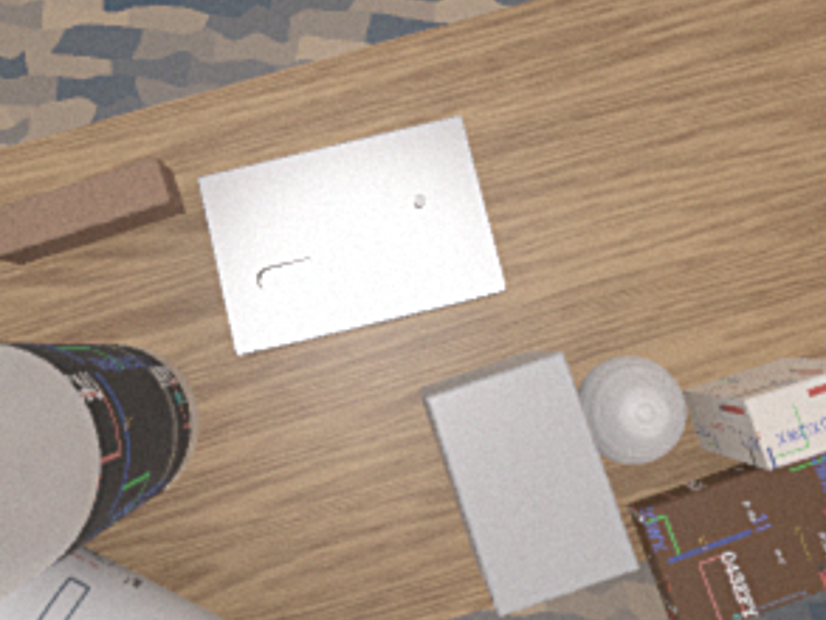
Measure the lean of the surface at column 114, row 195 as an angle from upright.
90 degrees

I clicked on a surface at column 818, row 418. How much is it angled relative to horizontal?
0 degrees

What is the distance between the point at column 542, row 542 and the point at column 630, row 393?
6.4 cm

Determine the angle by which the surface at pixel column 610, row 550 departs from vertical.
90 degrees

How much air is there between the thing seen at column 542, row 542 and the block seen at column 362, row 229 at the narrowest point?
2.5 cm

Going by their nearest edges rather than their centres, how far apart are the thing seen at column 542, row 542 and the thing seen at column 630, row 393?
0.5 cm

